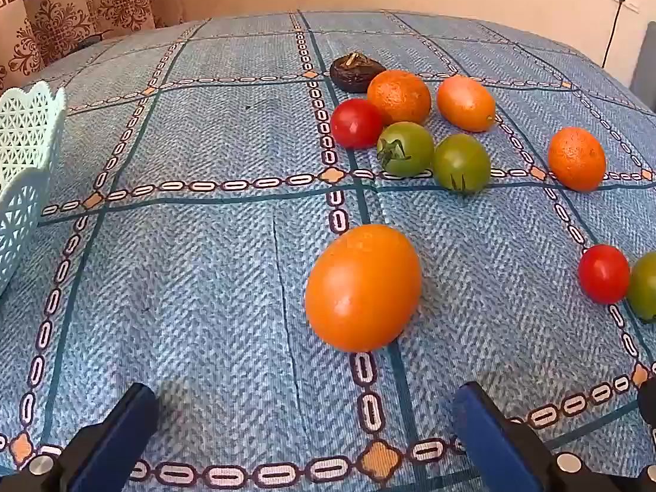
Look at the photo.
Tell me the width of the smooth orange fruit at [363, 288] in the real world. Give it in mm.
33mm

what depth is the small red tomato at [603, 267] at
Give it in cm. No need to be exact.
12cm

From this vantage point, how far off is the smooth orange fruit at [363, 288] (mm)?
102mm

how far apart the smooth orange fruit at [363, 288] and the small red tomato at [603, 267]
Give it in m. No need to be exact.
0.11m

